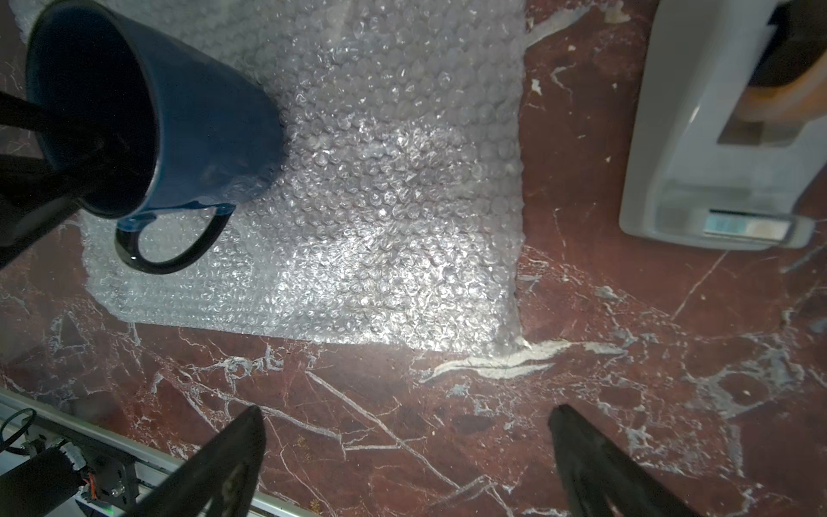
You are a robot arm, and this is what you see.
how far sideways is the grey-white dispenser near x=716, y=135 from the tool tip Right by 120 millimetres.
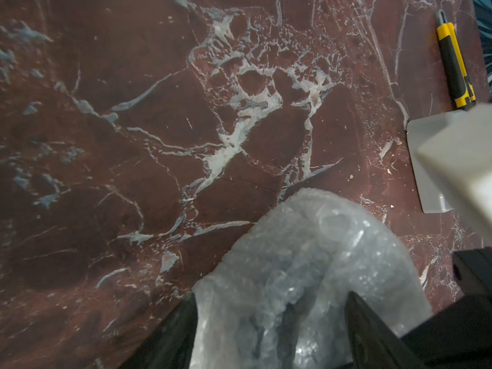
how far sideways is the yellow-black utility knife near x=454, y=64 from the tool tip Right by 291 millimetres.
